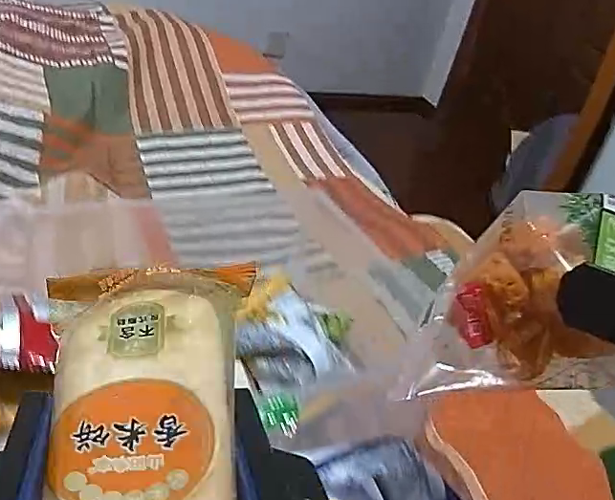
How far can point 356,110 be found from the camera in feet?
7.607

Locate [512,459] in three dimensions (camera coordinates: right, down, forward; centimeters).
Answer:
(13.2, 12.4, 33.2)

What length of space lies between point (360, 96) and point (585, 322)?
225.7 cm

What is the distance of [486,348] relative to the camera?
0.577ft

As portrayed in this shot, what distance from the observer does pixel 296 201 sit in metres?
0.570

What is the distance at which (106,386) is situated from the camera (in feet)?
0.340

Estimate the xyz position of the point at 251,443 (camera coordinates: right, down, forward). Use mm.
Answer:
(-9, 34, 99)

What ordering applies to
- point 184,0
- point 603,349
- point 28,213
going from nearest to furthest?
point 603,349
point 28,213
point 184,0

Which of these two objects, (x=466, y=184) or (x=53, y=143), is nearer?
(x=53, y=143)

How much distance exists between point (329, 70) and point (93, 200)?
5.882 feet

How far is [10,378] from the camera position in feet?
0.761

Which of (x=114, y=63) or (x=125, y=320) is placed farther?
(x=114, y=63)

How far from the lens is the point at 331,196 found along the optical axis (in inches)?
23.19

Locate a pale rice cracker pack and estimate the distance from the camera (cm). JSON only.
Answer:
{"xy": [140, 464], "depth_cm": 9.2}

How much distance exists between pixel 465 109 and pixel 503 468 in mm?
2190

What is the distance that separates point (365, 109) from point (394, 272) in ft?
6.506

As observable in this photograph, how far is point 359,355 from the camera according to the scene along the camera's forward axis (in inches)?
14.19

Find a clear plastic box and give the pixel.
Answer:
[34,253]

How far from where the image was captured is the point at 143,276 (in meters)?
0.131
